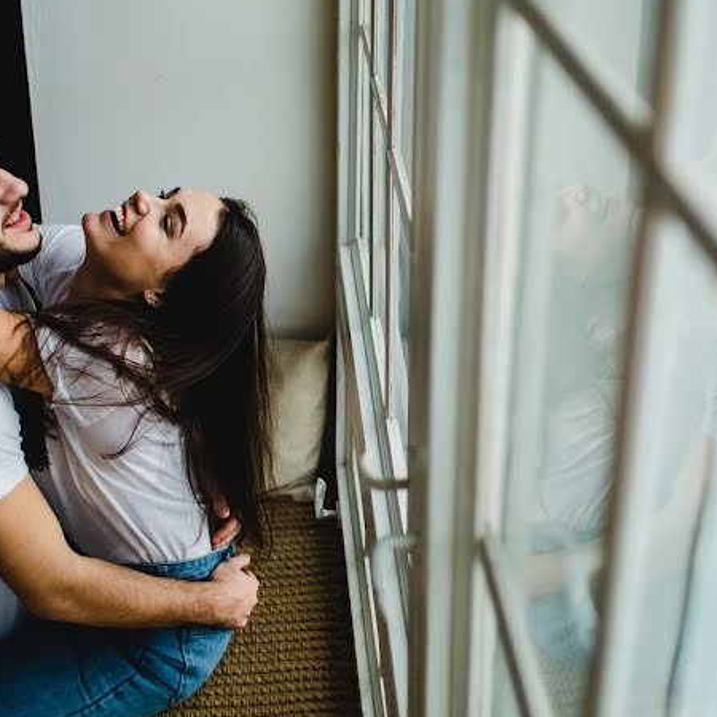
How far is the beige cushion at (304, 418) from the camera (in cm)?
240.6
